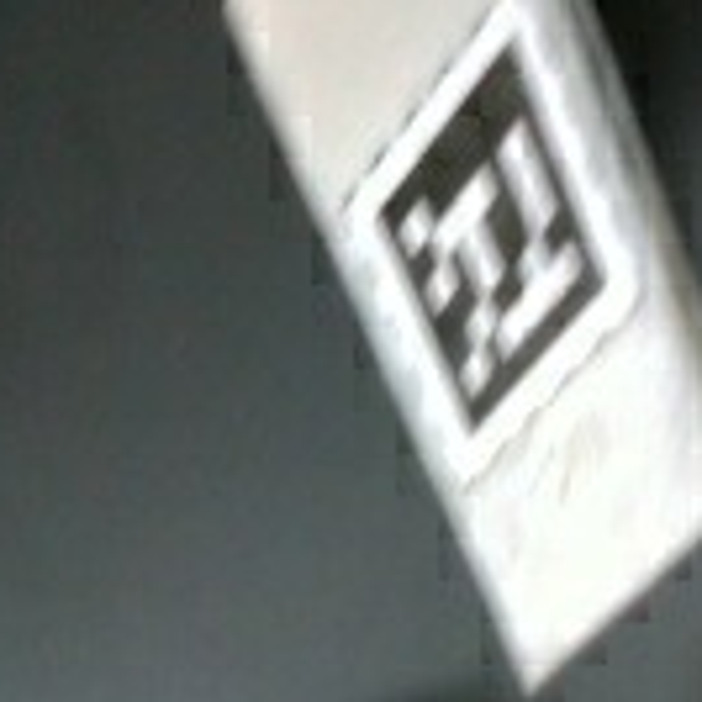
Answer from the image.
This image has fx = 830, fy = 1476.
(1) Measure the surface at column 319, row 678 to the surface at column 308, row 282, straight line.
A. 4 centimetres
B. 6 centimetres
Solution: A. 4 centimetres
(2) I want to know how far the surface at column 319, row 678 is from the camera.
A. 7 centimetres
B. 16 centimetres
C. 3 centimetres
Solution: B. 16 centimetres
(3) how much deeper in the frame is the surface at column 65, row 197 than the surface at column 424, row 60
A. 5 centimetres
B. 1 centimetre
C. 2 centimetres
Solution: A. 5 centimetres
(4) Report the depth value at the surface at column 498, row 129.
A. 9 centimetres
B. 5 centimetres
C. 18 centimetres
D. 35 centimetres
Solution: A. 9 centimetres
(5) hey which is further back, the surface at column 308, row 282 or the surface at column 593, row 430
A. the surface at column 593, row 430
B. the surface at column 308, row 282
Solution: B. the surface at column 308, row 282
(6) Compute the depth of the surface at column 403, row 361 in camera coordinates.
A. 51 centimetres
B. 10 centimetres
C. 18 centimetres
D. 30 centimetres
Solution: B. 10 centimetres
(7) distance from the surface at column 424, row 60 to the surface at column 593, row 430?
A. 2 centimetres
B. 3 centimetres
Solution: B. 3 centimetres
